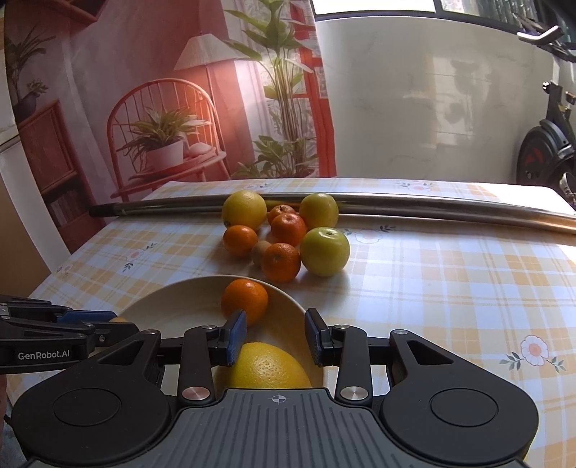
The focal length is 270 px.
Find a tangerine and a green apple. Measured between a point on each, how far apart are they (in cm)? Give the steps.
Tangerine: pixel (280, 265), depth: about 24.3 cm
Green apple: pixel (324, 249), depth: about 23.3 cm
Offset across the image: about 4.1 cm
Depth offset = 24.3 - 23.3 = 1.0 cm
Total distance = sqrt(offset across the image^2 + depth offset^2) = sqrt(4.1^2 + 1.0^2) = 4.2 cm
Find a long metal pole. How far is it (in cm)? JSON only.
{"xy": [351, 203], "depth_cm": 32.4}
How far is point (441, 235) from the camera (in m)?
0.266
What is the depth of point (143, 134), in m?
0.801
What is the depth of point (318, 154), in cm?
112.3
